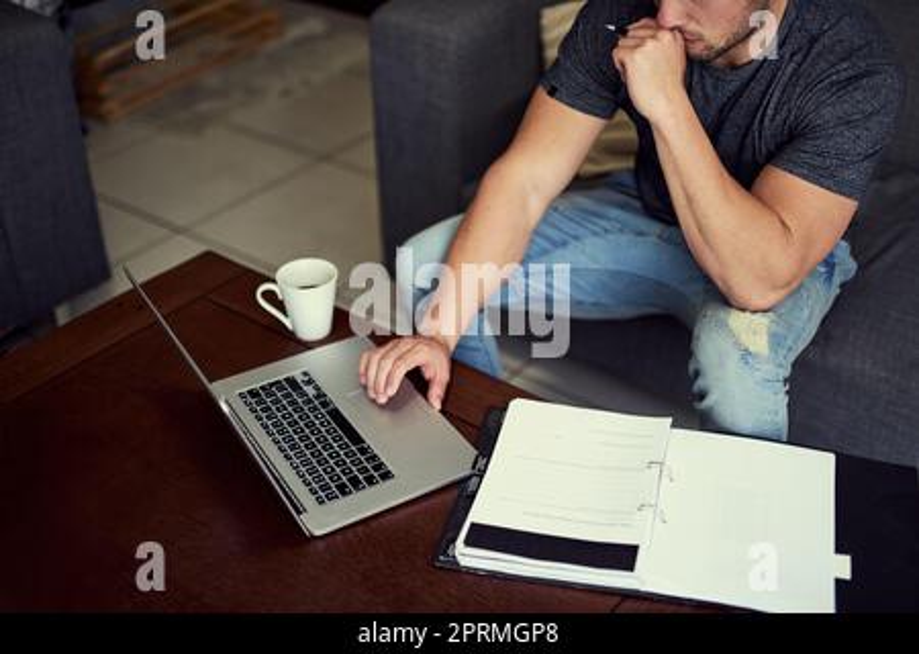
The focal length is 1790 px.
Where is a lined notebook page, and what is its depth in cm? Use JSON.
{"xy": [572, 475], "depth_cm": 197.1}
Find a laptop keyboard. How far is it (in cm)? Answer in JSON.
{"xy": [315, 438], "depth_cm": 207.0}
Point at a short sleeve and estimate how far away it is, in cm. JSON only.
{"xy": [844, 129], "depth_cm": 221.1}
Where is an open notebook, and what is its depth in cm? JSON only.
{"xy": [656, 511], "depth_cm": 191.7}
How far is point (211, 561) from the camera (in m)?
1.907
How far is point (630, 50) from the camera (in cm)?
221.1
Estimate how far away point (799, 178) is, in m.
2.214
